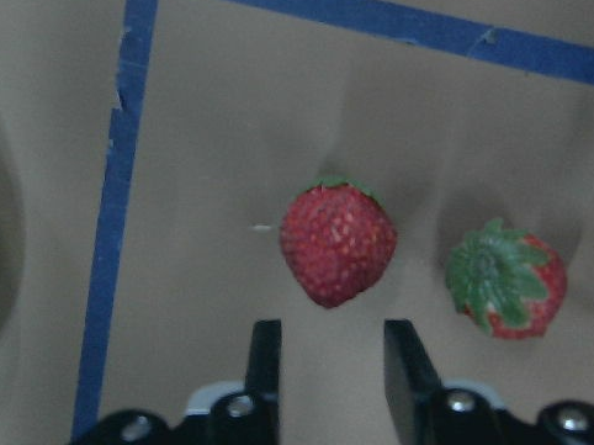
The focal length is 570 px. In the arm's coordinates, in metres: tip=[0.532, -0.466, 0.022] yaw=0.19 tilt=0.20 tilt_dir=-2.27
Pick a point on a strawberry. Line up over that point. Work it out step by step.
Strawberry: at (338, 238)
Where the gripper would land: (340, 304)
Gap right in the picture ≈ 0.001 m
Gap up in the picture ≈ 0.033 m
Picture right, in the arm's axes = (cos(yaw), sin(yaw)) = (cos(0.19), sin(0.19)) = (0.982, 0.189)
Picture up, in the arm's axes = (-sin(yaw), cos(yaw)) = (-0.189, 0.982)
Move = gap right * picture right + gap up * picture up = 0.001 * (0.982, 0.189) + 0.033 * (-0.189, 0.982) = (-0.005, 0.033) m
Goal = tip + move = (0.532, -0.466) + (-0.005, 0.033) = (0.527, -0.433) m
Distance to move = sqrt((-0.005)^2 + 0.033^2) = 0.033 m
Lined up before the move (within 0.02 m)? 0.033 >= 0.02, so no
